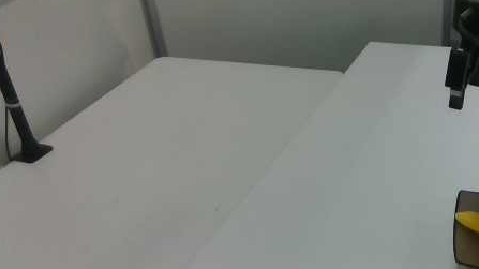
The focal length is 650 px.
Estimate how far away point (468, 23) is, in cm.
96.2
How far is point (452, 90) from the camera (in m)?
1.015
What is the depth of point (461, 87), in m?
0.987
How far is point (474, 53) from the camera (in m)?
0.992
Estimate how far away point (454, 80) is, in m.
0.994
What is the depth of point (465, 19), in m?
0.963
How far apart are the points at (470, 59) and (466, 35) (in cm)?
3.9
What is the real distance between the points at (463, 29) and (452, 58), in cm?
4.7
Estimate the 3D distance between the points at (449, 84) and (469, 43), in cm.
6.6
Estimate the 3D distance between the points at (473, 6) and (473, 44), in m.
0.054
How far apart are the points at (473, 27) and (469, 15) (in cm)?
1.8
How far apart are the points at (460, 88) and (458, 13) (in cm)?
10.9
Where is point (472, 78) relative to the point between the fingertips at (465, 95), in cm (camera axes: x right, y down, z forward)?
1.6, -3.4, 2.6
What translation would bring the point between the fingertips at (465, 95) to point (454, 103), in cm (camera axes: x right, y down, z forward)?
-2.6, 2.0, -4.4
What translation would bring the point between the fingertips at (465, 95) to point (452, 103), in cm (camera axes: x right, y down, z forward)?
-2.9, 2.0, -4.5
